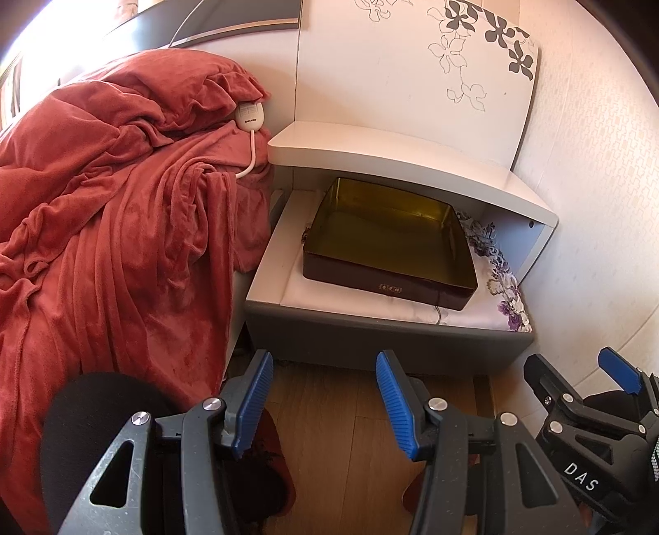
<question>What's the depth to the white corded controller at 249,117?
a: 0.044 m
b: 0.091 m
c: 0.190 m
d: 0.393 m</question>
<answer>d</answer>
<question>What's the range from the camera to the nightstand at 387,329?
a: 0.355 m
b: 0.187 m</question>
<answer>a</answer>
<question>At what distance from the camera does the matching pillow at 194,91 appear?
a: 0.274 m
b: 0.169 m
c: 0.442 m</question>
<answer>a</answer>
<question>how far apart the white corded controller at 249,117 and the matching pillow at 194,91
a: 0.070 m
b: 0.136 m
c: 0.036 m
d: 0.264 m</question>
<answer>b</answer>
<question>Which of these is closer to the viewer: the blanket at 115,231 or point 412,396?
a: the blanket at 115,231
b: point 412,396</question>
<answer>b</answer>
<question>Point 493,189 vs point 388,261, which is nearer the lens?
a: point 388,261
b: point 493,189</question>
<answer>b</answer>
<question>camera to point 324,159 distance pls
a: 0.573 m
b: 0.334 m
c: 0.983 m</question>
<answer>b</answer>
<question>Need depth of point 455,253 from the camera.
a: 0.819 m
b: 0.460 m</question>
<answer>b</answer>
